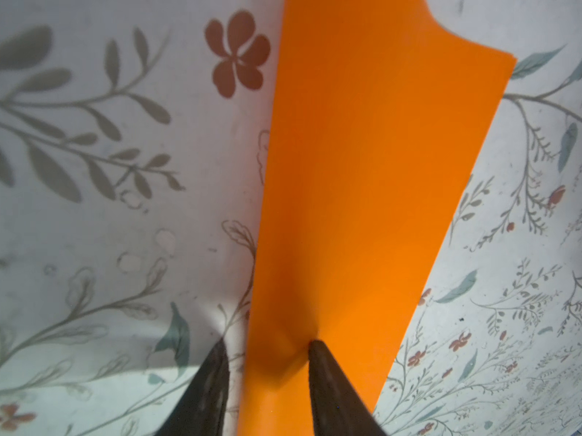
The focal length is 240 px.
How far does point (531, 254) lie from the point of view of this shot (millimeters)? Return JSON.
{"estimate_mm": 155}
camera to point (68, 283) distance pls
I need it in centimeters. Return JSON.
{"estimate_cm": 6.3}
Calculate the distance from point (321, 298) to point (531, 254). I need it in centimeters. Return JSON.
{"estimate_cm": 14.1}
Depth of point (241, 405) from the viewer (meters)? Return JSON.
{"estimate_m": 0.111}
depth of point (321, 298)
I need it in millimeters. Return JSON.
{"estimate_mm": 97}
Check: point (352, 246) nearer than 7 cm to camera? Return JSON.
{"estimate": false}
